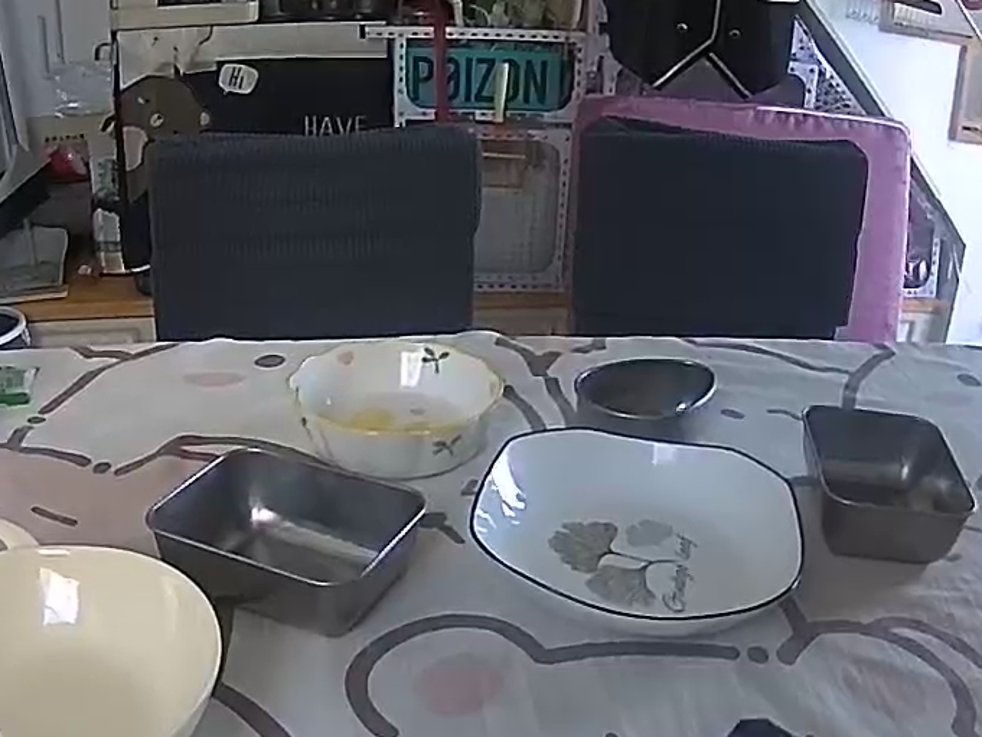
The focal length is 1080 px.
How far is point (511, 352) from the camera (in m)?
0.865
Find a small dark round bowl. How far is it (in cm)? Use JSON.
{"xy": [642, 387], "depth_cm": 76.2}
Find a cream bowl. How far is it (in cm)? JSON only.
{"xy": [29, 677], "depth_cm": 51.5}
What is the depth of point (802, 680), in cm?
52.7
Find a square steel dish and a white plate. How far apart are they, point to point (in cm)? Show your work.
Square steel dish: pixel (286, 531), depth ≈ 64.7 cm
White plate: pixel (638, 528), depth ≈ 65.2 cm
Gap in the image plane ≈ 21.6 cm
Depth gap = 65.2 - 64.7 = 0.5 cm
Straight-line distance = sqrt(gap in the image plane^2 + depth gap^2) = sqrt(21.6^2 + 0.5^2) = 21.6 cm
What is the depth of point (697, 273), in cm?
131.8
